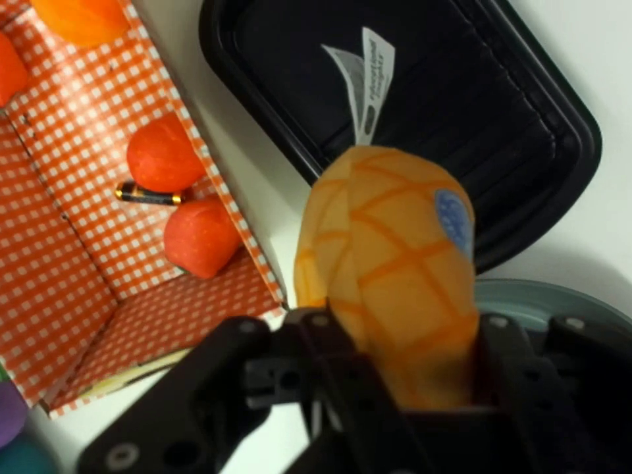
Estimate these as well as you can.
Operator: Hey, which is nearer the camera, the spot at 173,316 or the spot at 426,205?
Robot: The spot at 426,205.
Operator: How far back from the lens is the spot at 380,197?
Robot: 14.0 cm.
Operator: Find out if the spot at 257,272 is farther than 20 cm from the camera
Write 1 for yes and 0 for no.
Robot: 1
Operator: Could you check which is nearer to the camera, the spot at 366,261 or the spot at 513,219?
Robot: The spot at 366,261.
Operator: Measure the straight-line distance from the spot at 426,205 to the spot at 341,105.
Robot: 20.4 cm.
Operator: What's the depth of the spot at 341,105 in this frame?
Robot: 32.8 cm.
